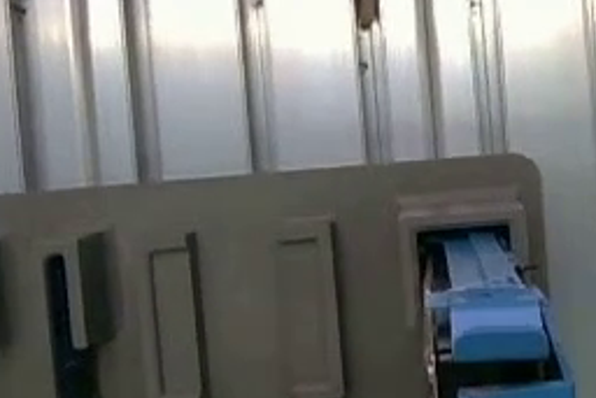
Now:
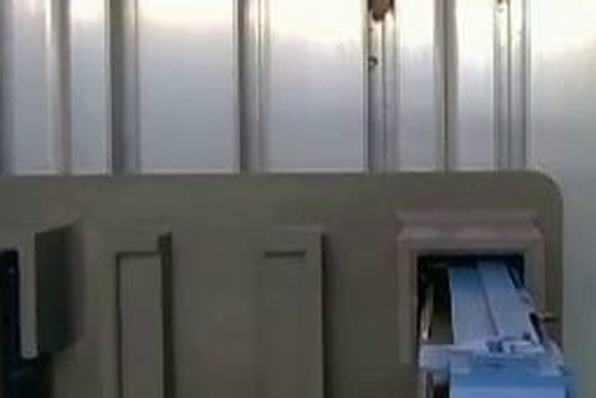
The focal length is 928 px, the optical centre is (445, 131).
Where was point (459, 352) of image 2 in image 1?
[456, 292]
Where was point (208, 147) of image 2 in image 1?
[223, 153]
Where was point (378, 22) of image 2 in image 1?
[366, 30]
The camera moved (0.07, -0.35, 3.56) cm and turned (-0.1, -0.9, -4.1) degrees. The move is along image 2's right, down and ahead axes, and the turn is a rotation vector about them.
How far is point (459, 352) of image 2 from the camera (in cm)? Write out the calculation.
Same point in image 1: (456, 292)
Lens distortion: small
Without the rotation = (456, 292) rotated by (0.1, 0.9, 4.1) degrees = (459, 291)
Shift in y = 291 - 352 = -61 px
Pixels from centre = 291 - 131 = 160 px
Depth = (focal length * move down - pixels from centre * move ahead) / shift = (928 * (-0.35) - 160 * 3.56) / (-61) = (-324.8 - 569.6) / (-61) = -894.4 / (-61) = 14.7 cm
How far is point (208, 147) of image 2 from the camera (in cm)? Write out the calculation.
Same point in image 1: (223, 153)
Lens distortion: small
Without the rotation = (223, 153) rotated by (0.1, 0.9, 4.1) degrees = (237, 136)
Shift in x = 237 - 208 = 29 px
Pixels from centre = 237 - 445 = -208 px
Depth = (focal length * move right - pixels from centre * move ahead) / shift = (928 * 0.07 - (-208) * 3.56) / 29 = (64.96 - (-740.48)) / 29 = 805.44 / 29 = 27.8 cm
